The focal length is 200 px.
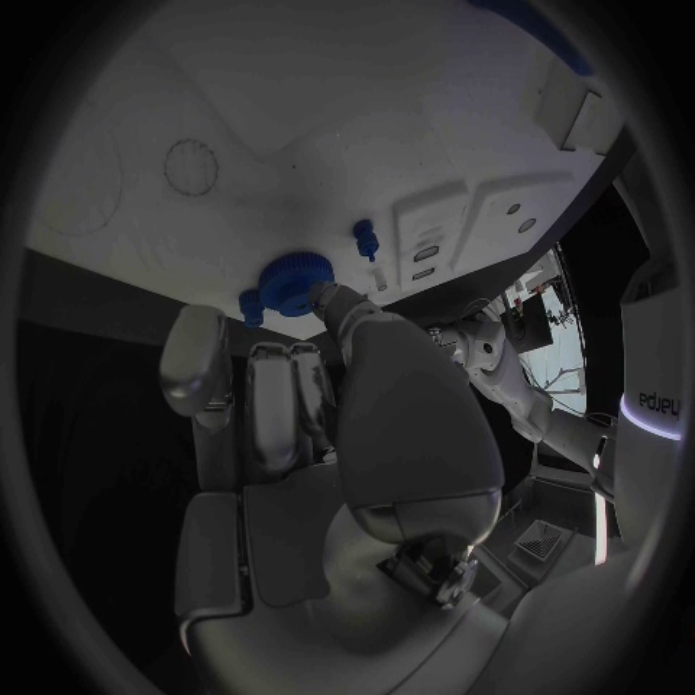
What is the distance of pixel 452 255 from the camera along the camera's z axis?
0.180 metres

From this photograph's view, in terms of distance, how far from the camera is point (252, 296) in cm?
14.3

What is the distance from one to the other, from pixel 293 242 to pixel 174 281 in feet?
0.283

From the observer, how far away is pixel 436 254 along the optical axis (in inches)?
6.22

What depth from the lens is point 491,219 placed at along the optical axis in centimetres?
12.1

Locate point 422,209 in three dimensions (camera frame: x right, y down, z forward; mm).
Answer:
(50, -69, 104)

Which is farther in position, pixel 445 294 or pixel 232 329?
pixel 445 294

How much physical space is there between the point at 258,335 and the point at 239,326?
4.4 cm

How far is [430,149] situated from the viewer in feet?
0.244

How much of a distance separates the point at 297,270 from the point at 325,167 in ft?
0.196

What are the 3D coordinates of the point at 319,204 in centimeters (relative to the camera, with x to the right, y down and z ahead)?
(-1.3, -6.2, 9.5)

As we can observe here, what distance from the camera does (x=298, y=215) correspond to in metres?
0.097

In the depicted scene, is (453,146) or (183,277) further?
(183,277)

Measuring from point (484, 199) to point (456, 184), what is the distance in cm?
2.6

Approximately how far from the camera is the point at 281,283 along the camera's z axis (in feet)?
0.421

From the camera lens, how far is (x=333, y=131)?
6.1cm

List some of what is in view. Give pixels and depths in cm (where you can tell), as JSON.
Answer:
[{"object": "gear", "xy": [293, 277], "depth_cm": 12.7}, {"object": "small blue peg", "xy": [364, 236], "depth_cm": 11.5}, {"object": "board", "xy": [290, 118]}]

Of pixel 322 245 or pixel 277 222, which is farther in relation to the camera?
pixel 322 245
